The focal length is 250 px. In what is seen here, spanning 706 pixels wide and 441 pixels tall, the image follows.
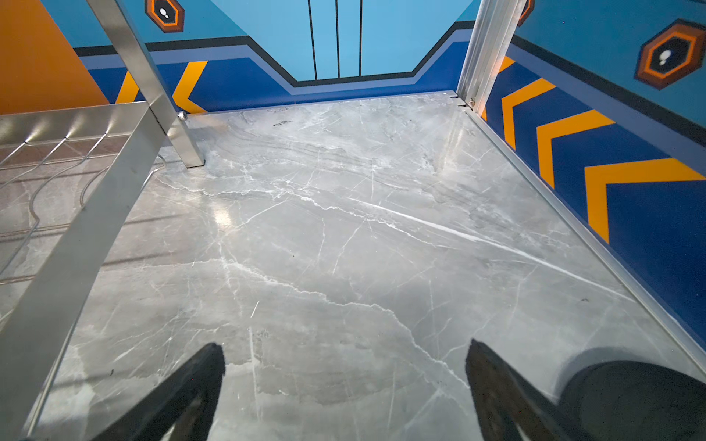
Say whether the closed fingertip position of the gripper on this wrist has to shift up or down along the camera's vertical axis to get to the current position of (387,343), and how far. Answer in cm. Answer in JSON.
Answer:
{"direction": "down", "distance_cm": 3.1}

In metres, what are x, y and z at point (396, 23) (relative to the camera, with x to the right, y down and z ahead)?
(0.076, -0.266, 0.368)

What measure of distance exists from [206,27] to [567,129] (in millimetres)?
481

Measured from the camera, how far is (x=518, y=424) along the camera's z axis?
0.219 ft

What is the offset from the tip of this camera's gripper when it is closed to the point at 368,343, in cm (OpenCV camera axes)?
(1.5, 3.1, 7.4)

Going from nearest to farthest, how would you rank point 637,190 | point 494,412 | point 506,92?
point 494,412
point 637,190
point 506,92

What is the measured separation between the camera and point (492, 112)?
41.4cm

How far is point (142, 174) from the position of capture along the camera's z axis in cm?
21.8

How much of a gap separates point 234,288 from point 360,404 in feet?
0.392

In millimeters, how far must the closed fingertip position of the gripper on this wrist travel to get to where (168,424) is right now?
57

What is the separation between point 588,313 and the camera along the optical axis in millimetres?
179

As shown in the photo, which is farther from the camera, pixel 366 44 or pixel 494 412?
pixel 366 44

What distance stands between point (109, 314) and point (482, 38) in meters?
0.531

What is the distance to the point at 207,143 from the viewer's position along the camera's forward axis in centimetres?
32.6

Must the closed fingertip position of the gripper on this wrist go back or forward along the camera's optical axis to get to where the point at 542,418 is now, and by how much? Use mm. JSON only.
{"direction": "back", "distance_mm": 36}

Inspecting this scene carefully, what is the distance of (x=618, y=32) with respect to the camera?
0.239m

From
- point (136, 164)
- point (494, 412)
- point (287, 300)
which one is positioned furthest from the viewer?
point (136, 164)

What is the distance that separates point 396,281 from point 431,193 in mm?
108

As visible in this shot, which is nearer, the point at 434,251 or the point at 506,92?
the point at 434,251

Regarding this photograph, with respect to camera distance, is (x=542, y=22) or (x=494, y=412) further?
(x=542, y=22)

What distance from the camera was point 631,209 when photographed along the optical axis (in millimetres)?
245

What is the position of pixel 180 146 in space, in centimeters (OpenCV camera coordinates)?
(-18.3, -7.1, 27.4)

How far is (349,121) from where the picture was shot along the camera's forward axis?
355mm

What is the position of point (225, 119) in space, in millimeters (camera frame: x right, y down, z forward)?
(-174, -130, 361)

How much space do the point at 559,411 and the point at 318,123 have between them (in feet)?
1.135

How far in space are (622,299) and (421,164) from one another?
0.196 m

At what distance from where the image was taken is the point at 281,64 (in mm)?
383
